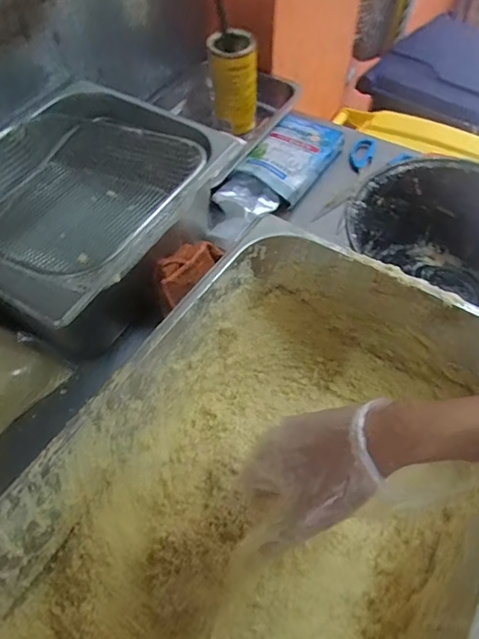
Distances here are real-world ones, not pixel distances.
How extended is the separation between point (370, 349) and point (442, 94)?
3.192ft

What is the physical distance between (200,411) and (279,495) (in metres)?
0.193

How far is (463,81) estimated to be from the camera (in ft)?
3.917

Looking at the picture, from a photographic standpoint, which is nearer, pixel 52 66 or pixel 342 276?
pixel 342 276

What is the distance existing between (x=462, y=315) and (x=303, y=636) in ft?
1.002

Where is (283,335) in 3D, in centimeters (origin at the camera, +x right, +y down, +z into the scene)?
(5.0, 1.8, 54.8)

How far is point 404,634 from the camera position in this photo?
1.254ft

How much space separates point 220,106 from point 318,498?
2.178 ft

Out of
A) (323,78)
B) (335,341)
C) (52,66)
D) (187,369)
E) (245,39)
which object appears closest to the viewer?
(187,369)

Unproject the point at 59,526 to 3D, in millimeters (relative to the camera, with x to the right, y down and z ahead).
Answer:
(-154, 177, 407)

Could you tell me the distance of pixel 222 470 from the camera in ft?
1.485

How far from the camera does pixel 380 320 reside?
50.9 cm

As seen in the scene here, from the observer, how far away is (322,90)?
1259 millimetres

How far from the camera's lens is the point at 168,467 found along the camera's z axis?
1.563ft

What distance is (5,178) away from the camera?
59.0 cm

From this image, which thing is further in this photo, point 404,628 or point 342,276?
point 342,276

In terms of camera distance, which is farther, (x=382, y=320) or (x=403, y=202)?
(x=403, y=202)

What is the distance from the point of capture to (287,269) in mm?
527

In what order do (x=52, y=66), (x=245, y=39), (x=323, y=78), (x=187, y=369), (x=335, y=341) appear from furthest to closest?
(x=323, y=78) → (x=245, y=39) → (x=52, y=66) → (x=335, y=341) → (x=187, y=369)

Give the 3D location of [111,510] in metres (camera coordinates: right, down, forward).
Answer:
(-0.117, 0.176, 0.439)

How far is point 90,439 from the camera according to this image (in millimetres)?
394

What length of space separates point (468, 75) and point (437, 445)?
120.0 cm

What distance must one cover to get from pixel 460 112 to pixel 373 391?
1.010m
